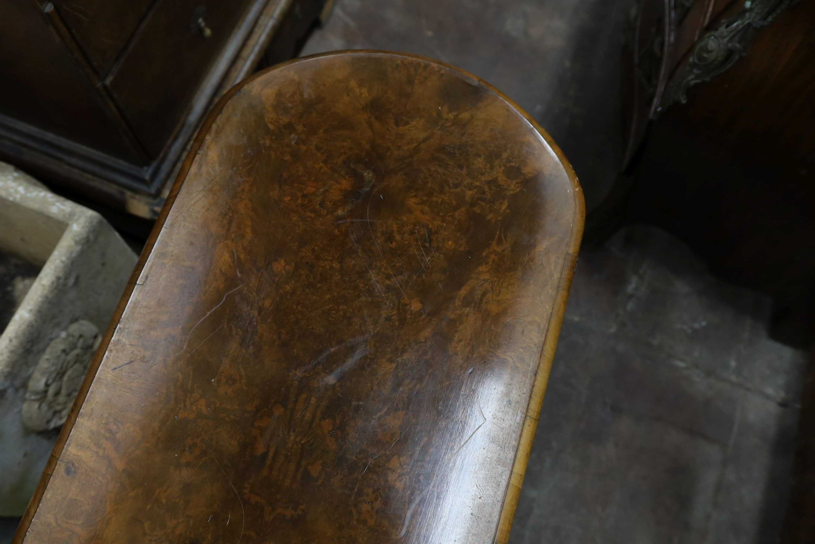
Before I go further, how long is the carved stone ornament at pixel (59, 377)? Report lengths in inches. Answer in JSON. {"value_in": 6.7}
